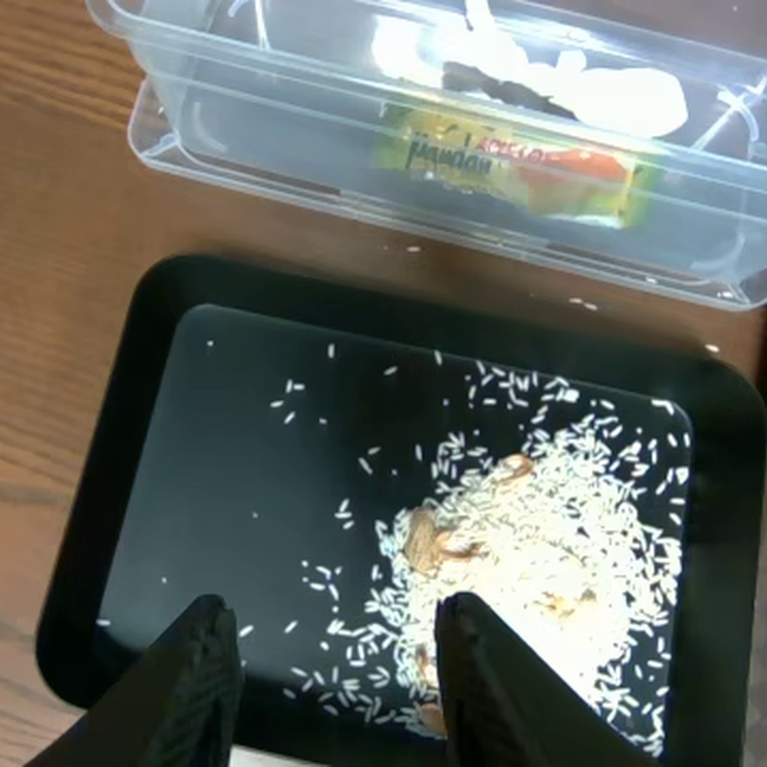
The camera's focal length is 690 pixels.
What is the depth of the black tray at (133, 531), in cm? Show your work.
True size: about 28.6 cm
Edge pixels: (83, 474), (750, 606)
Size in the image = sqrt((750 - 83)^2 + (606 - 474)^2) = 680 px
Depth = focal length * true size / size in the image = 690 * 28.6 / 680 = 29.0 cm
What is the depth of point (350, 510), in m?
0.31
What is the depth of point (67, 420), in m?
0.32
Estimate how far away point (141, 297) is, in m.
0.31
